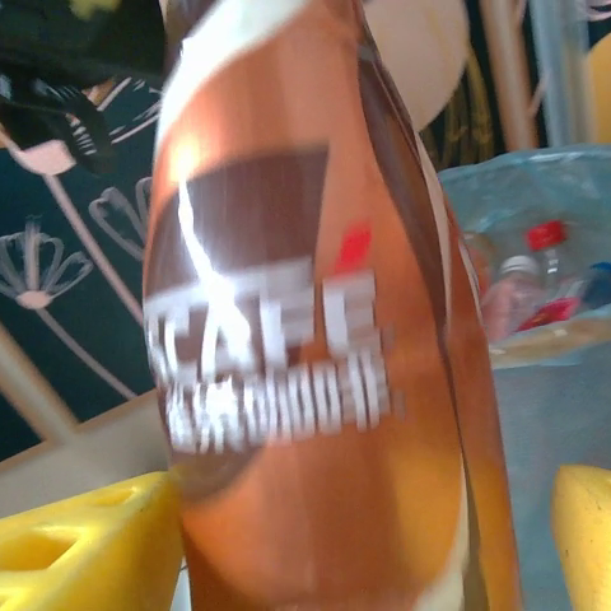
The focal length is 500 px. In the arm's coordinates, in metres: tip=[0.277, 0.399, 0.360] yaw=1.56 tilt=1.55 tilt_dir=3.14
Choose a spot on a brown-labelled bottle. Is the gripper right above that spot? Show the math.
Brown-labelled bottle: at (318, 344)
Where the gripper would land: (367, 496)
Offset right in the image ≈ 0.005 m, after correcting for the viewing angle (in raw pixels, the point is left of the landing spot)
Offset up in the image ≈ -0.009 m, after correcting for the viewing angle (in raw pixels, the point is above the landing spot)
Image right, in the arm's axes = (cos(yaw), sin(yaw)) = (cos(1.56), sin(1.56)) = (0.011, 1.000)
Image up, in the arm's axes = (-sin(yaw), cos(yaw)) = (-1.000, 0.011)
Move = offset right × image right + offset up × image up = 0.005 × (0.011, 1.000) + (-0.009) × (-1.000, 0.011) = (0.009, 0.005) m
Target = tip + move = (0.277, 0.399) + (0.009, 0.005) = (0.286, 0.404) m
Length of the move = √(0.009² + 0.005²) = 0.010 m
Lined up (within 0.02 m)? 0.010 < 0.02, so yes
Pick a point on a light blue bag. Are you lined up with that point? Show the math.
Light blue bag: at (598, 388)
Where the gripper would land: (367, 496)
Offset right in the image ≈ 0.086 m
Offset up in the image ≈ 0.122 m
Image right, in the arm's axes = (cos(yaw), sin(yaw)) = (cos(1.56), sin(1.56)) = (0.011, 1.000)
Image up, in the arm's axes = (-sin(yaw), cos(yaw)) = (-1.000, 0.011)
Move = offset right × image right + offset up × image up = 0.086 × (0.011, 1.000) + 0.122 × (-1.000, 0.011) = (-0.121, 0.087) m
Target = tip + move = (0.277, 0.399) + (-0.121, 0.087) = (0.156, 0.486) m
Length of the move = √((-0.121)² + 0.087²) = 0.149 m
Lined up (within 0.02 m)? 0.149 ≥ 0.02, so no
